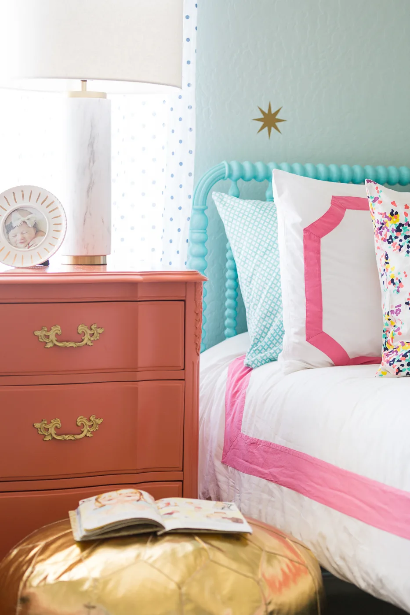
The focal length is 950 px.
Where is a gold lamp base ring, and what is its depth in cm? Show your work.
Position in the image: (84, 260)
Opposite edges: (61, 260), (106, 260)
Size in pixels = 106 − 61 = 45 px
True size ≈ 12.6 cm
Depth = focal length × true size / size in pixels = 950 × 12.6 / 45 = 266.0 cm
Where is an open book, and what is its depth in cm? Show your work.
Position in the image: (150, 516)
Opposite edges: (70, 515), (244, 518)
Size in pixels = √((244 − 70)² + (518 − 515)²) = 174 px
True size ≈ 38.7 cm
Depth = focal length × true size / size in pixels = 950 × 38.7 / 174 = 211.3 cm
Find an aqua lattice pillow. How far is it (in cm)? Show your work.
Position in the image: (255, 271)
Opposite edges: (242, 198), (270, 359)
Size in pixels = √((270 − 242)² + (359 − 198)²) = 163 px
True size ≈ 50.0 cm
Depth = focal length × true size / size in pixels = 950 × 50.0 / 163 = 291.4 cm
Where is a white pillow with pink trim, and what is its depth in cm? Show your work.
Position in the image: (327, 274)
Opposite edges: (316, 180), (336, 364)
Size in pixels = √((336 − 316)² + (364 − 180)²) = 185 px
True size ≈ 52.7 cm
Depth = focal length × true size / size in pixels = 950 × 52.7 / 185 = 270.6 cm
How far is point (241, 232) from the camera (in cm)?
295.0
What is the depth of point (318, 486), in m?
2.414
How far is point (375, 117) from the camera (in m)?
3.454
